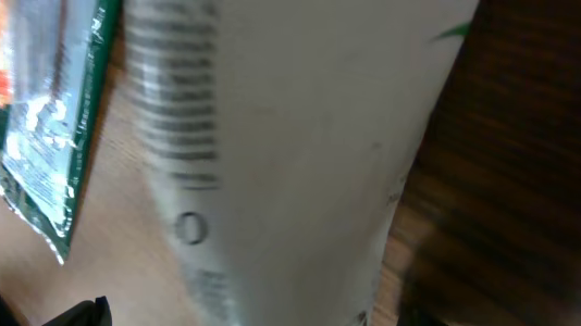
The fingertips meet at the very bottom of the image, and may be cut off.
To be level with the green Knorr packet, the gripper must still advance 108 millimeters.
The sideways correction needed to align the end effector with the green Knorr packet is 113 millimeters to the left.
